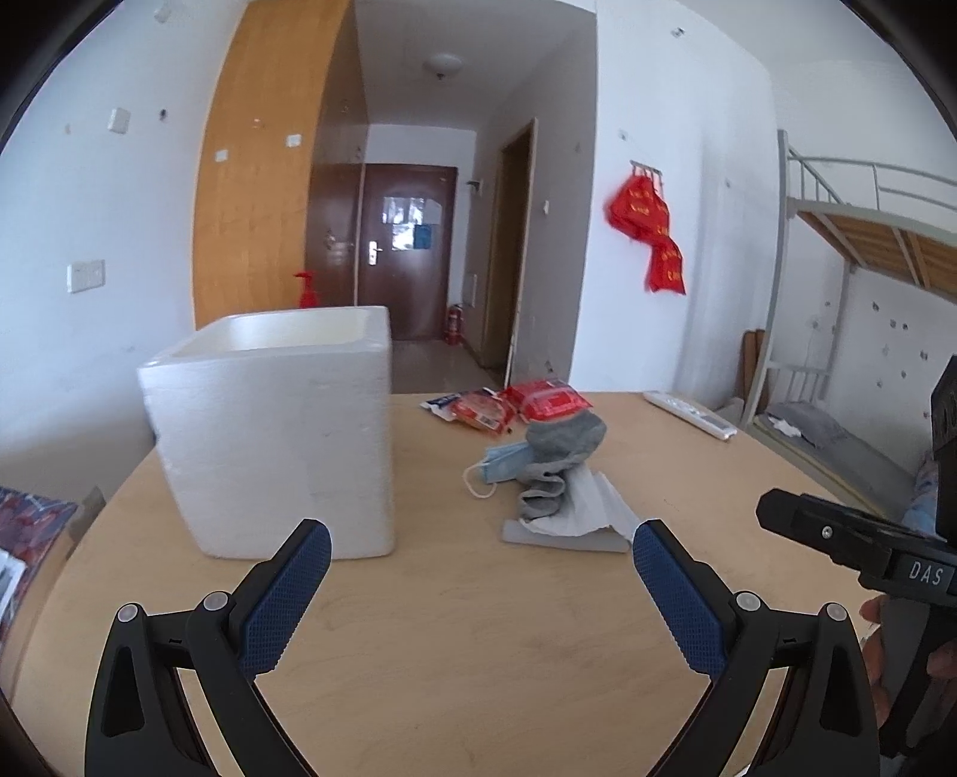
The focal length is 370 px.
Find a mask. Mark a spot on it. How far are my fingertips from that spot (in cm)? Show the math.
Where the fingertips would meet: at (479, 511), depth ~ 13.1 cm
Mask: at (503, 462), depth ~ 35.5 cm
Ahead = object depth - fingertip depth = 35.5 - 13.1 = 22.4 cm
Right of the fingertips ~ 2.2 cm
Down from the fingertips ~ 1.1 cm
Total distance = sqrt(ahead**2 + right**2 + down**2) = sqrt(22.4**2 + 2.2**2 + 1.1**2) = 22.5 cm
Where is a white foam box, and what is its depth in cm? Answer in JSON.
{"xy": [267, 411], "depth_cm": 18.9}
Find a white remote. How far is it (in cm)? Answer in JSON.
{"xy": [706, 422], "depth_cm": 52.1}
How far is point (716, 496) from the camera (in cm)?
35.9
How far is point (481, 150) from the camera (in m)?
3.108
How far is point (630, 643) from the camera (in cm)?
19.7
